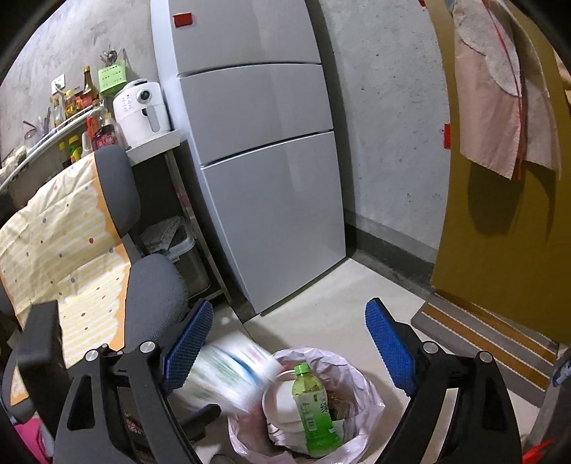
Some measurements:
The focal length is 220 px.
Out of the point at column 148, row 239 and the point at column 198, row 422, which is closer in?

point at column 198, row 422

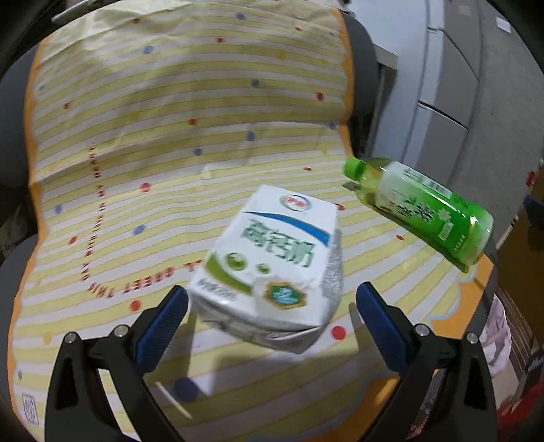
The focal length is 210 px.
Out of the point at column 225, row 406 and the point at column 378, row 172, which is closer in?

point at column 225, row 406

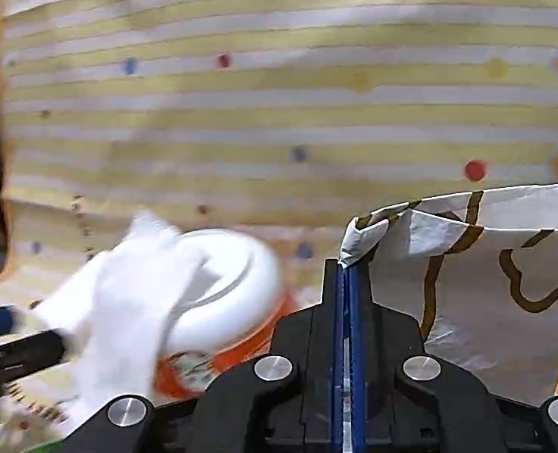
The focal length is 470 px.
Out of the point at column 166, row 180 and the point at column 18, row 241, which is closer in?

point at column 166, row 180

